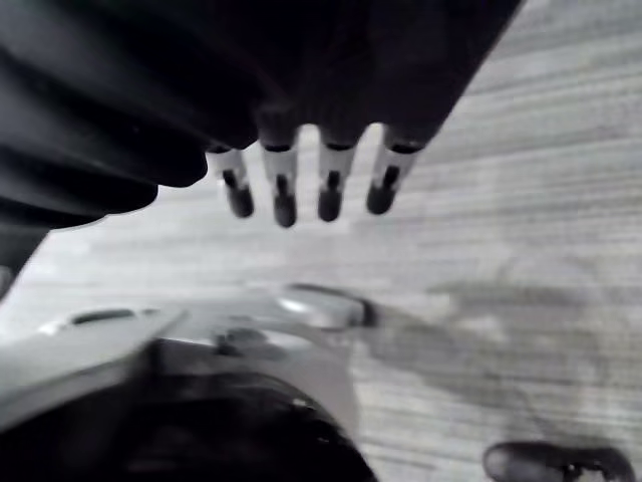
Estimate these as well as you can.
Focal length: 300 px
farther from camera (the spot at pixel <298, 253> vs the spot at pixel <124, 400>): The spot at pixel <298, 253>
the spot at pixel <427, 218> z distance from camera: 56.5 cm
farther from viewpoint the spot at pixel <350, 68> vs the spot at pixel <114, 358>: The spot at pixel <114, 358>
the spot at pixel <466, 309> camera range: 52.6 cm
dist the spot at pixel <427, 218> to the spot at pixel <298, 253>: 26.2 cm
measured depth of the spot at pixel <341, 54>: 6.7 cm
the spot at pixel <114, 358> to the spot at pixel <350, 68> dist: 15.4 cm
